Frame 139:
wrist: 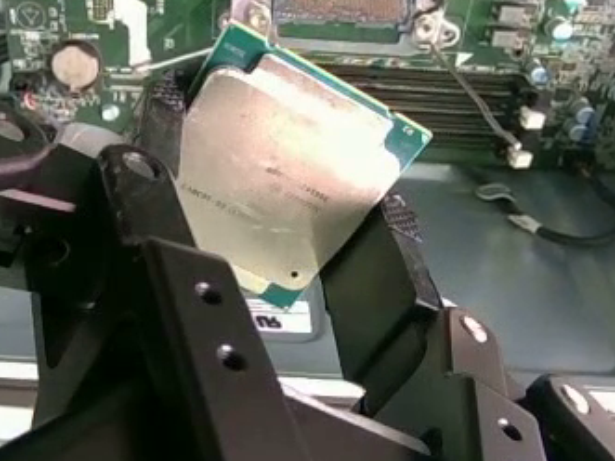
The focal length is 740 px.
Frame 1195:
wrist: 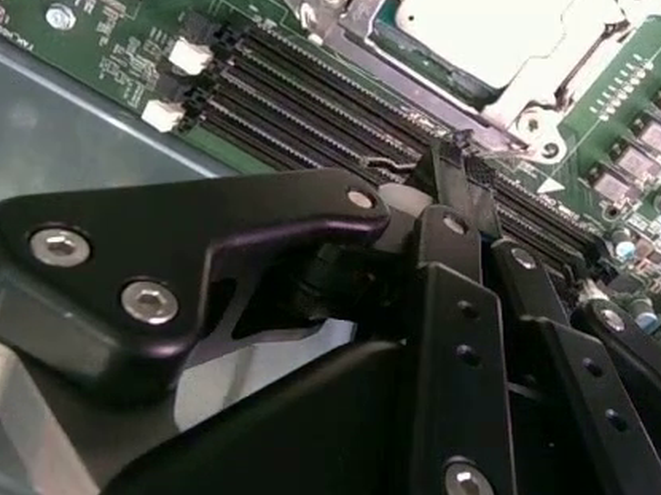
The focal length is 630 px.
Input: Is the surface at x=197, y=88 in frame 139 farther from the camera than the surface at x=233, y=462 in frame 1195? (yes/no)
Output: Yes
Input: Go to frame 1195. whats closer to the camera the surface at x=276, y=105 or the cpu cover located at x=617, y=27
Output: The cpu cover located at x=617, y=27
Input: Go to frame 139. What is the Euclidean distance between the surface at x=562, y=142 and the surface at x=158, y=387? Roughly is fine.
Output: 0.32 m
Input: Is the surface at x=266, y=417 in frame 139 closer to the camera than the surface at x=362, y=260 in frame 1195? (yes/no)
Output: Yes
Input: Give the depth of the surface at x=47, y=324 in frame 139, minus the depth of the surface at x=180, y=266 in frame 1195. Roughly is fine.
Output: 0.03 m
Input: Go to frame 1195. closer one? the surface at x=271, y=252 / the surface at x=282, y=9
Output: The surface at x=271, y=252
